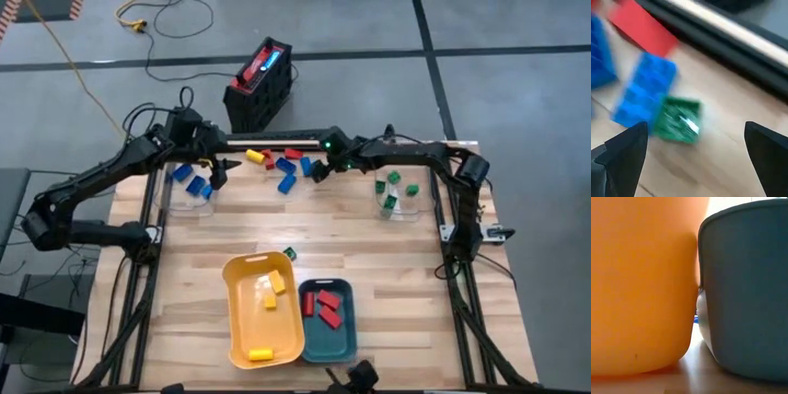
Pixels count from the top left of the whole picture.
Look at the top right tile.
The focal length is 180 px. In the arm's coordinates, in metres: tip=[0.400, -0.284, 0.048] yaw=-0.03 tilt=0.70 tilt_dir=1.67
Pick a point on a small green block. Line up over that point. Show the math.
Small green block: at (677, 118)
Where the gripper would land: (696, 134)
Error right in the picture ~ -0.014 m
Error up in the picture ~ 0.012 m
Picture right, in the arm's axes = (cos(yaw), sin(yaw)) = (cos(-0.03), sin(-0.03)) = (1.000, -0.030)
Picture up, in the arm's axes = (-sin(yaw), cos(yaw)) = (0.030, 1.000)
Move = error right * picture right + error up * picture up = -0.014 * (1.000, -0.030) + 0.012 * (0.030, 1.000) = (-0.014, 0.012) m
Goal = tip + move = (0.400, -0.284) + (-0.014, 0.012) = (0.386, -0.272) m
Distance to move = sqrt((-0.014)**2 + 0.012**2) = 0.018 m
Lined up before the move (within 0.02 m)? 0.018 < 0.02, so yes
